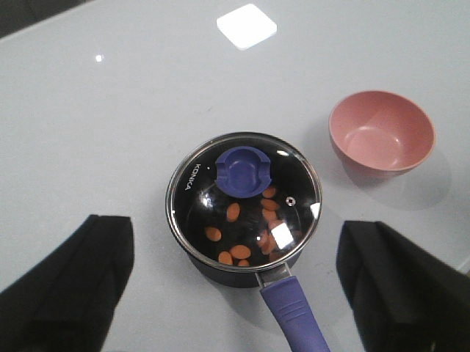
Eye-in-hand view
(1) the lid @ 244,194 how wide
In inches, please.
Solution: 6.5 inches.
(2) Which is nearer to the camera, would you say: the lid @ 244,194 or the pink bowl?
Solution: The lid.
